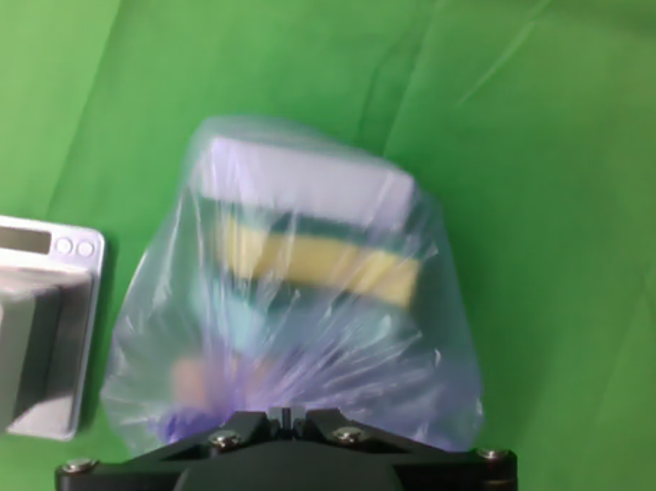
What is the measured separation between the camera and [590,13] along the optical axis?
0.402 metres

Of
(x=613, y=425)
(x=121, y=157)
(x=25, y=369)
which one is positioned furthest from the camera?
(x=613, y=425)

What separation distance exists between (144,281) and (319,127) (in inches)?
5.92

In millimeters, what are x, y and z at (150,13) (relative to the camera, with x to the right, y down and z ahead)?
(-106, -139, 385)

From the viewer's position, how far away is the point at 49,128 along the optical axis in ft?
1.261

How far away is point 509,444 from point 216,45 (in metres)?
0.303

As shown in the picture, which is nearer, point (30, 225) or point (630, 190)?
point (30, 225)

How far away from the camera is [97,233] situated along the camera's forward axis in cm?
38.1

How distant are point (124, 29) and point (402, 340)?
0.249 m

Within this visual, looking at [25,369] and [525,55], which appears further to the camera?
[525,55]

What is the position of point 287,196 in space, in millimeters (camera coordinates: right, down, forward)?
(-18, -22, 290)

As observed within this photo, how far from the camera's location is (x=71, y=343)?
0.380 meters

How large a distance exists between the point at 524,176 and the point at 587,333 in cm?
10.5

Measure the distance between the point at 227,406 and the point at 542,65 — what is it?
0.274 metres

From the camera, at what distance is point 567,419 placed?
41.2 cm

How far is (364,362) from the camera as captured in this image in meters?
0.294

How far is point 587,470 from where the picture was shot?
414 mm

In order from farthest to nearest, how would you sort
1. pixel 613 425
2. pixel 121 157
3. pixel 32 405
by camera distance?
pixel 613 425
pixel 121 157
pixel 32 405

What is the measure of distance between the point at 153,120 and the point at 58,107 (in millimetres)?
57

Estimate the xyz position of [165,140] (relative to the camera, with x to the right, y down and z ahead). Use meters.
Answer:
(-0.098, -0.064, 0.389)

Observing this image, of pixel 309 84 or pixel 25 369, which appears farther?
pixel 309 84

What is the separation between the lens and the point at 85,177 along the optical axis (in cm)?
38.7

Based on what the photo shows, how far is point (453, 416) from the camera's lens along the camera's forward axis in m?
0.297
